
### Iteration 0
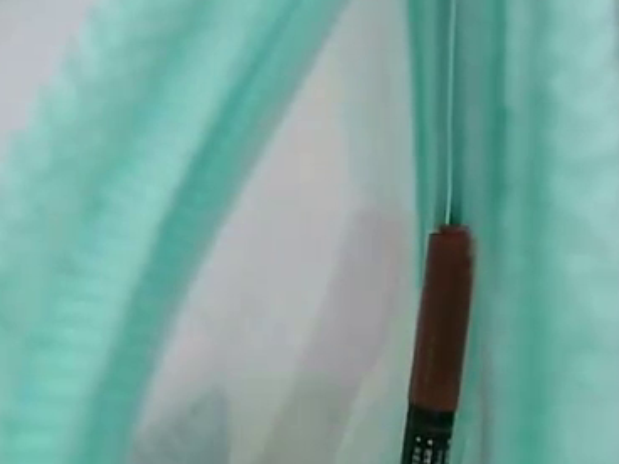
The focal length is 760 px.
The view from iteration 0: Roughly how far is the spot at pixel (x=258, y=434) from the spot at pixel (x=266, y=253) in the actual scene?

0.071 metres

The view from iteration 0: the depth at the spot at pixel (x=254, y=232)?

0.291 metres


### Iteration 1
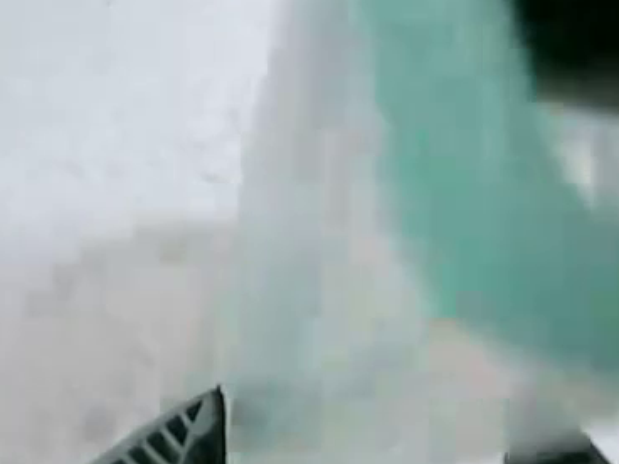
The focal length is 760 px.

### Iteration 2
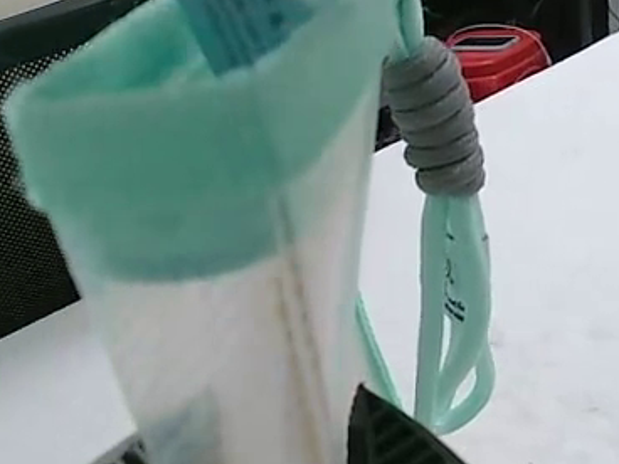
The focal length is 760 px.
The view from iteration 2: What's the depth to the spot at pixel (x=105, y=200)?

0.084 metres

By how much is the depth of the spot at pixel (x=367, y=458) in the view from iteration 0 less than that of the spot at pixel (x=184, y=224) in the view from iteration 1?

0.051 metres

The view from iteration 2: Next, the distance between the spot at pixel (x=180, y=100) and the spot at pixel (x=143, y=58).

0.023 metres

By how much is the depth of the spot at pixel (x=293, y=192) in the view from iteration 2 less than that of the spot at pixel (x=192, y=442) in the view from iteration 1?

0.022 metres

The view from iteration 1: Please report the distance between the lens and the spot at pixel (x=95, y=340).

0.264 metres

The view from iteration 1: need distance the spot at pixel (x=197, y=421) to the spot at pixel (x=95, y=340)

0.158 metres

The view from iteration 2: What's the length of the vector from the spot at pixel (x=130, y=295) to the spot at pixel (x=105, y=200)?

0.013 metres

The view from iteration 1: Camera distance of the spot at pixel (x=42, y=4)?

0.370 metres

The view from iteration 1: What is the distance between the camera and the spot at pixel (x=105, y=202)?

0.299 metres

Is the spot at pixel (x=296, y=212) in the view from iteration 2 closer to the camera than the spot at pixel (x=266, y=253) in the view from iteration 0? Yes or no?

yes

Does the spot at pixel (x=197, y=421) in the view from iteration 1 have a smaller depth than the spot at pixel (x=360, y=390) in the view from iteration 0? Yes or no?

yes

